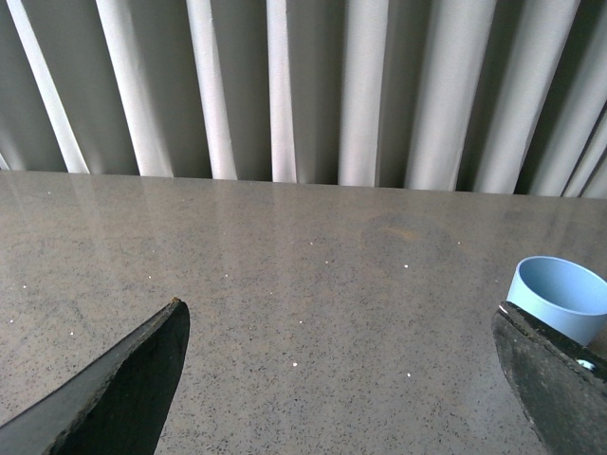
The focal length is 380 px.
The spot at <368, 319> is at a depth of 16.9 in.
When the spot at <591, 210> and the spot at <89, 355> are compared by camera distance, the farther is the spot at <591, 210>.
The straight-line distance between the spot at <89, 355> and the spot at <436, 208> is 22.4 in.
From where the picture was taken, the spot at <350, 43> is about 23.1 in away.
